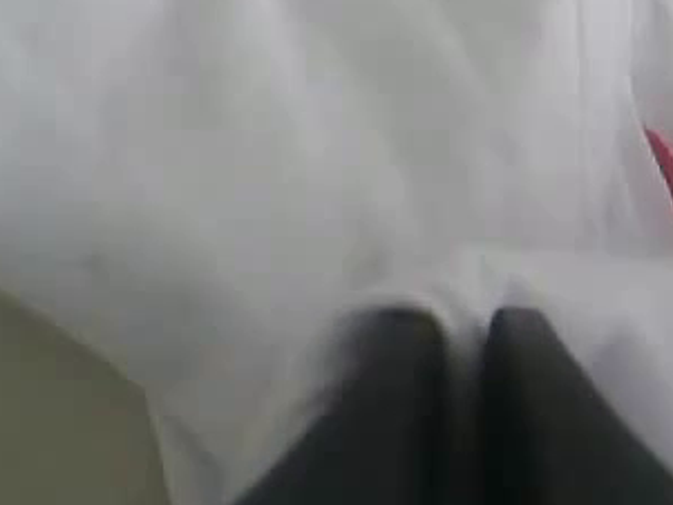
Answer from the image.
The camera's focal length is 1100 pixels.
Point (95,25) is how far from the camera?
187 mm
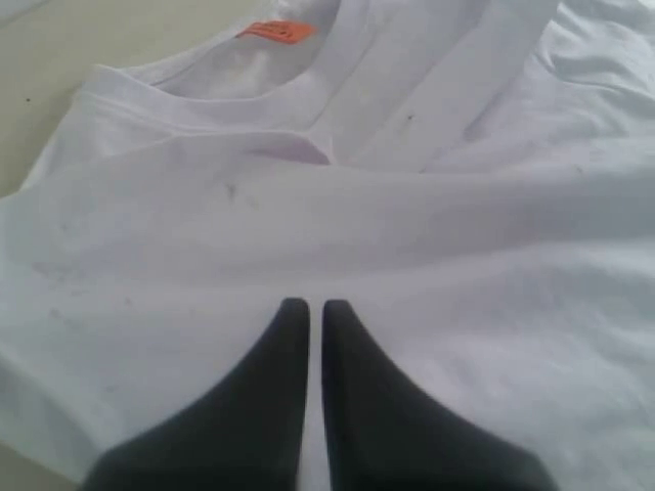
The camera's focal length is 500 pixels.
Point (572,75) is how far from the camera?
310 mm
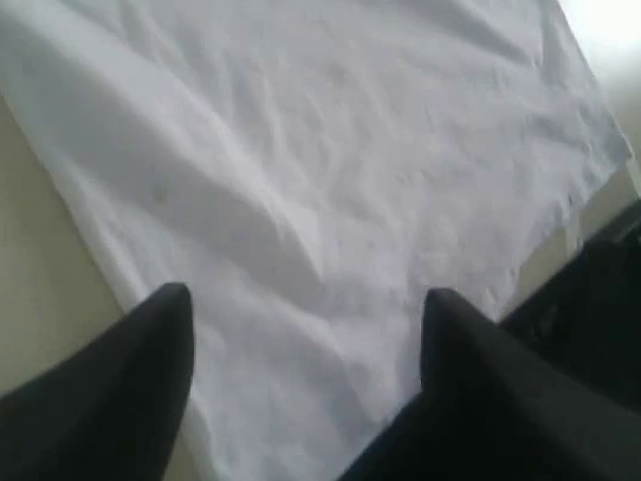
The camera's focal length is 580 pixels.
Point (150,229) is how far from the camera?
282 mm
